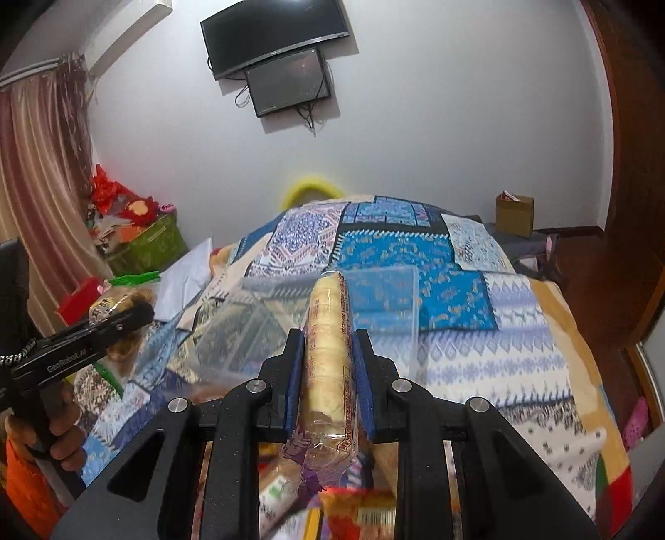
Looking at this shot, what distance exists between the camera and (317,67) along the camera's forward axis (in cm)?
90.5

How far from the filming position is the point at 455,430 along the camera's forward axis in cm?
5.9

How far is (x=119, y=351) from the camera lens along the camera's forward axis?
0.14 metres

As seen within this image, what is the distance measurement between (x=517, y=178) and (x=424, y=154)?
0.60 meters

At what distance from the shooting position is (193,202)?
149.4cm

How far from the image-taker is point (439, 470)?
0.142 feet

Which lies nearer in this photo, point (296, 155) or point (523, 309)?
point (523, 309)

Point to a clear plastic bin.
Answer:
[291,316]

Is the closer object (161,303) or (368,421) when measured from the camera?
(368,421)

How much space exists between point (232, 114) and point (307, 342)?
4.840 feet

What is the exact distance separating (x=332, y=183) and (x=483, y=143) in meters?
0.87

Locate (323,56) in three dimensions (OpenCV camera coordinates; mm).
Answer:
(-8, -1042, 890)

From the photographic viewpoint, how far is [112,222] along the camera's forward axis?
3.744ft

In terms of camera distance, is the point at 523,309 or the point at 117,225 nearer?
the point at 523,309

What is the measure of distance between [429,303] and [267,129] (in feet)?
4.17

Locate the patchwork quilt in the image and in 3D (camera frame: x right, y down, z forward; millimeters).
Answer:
(478, 341), at (179, 76, 255)

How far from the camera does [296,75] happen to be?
937 mm

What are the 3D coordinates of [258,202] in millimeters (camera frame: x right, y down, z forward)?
(-392, -431, 1451)

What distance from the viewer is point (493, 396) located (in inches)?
7.68
